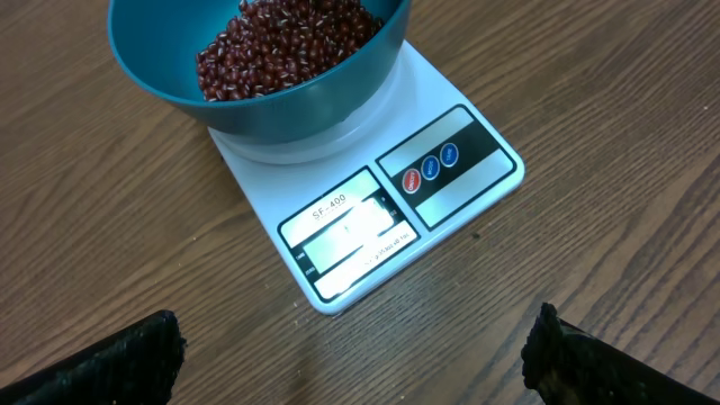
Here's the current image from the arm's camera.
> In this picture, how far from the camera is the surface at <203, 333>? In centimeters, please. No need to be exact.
23 centimetres
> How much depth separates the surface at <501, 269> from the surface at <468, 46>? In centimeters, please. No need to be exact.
6 centimetres
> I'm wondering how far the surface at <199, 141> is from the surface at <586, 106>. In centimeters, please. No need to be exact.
28 centimetres
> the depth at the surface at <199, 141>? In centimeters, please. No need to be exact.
28 centimetres
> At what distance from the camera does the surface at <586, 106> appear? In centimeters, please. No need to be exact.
25 centimetres
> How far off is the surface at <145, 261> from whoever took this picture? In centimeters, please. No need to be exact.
25 centimetres
